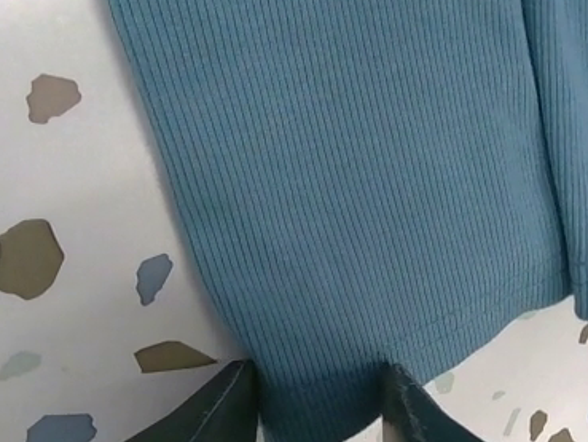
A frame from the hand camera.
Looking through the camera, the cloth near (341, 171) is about 139mm away.
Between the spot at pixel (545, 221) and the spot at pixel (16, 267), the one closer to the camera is the spot at pixel (16, 267).
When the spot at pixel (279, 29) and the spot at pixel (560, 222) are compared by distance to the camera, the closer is the spot at pixel (279, 29).
